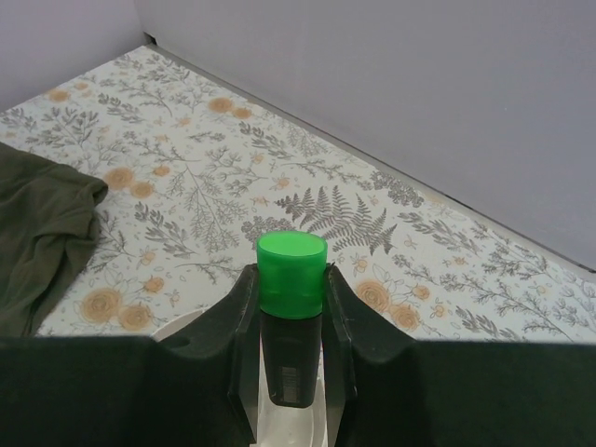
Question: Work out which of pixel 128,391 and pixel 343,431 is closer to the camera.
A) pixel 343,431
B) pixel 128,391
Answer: B

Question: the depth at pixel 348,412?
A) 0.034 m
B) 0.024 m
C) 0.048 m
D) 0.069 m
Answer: D

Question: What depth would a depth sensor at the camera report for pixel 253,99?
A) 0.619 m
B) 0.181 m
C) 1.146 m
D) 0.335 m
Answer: A

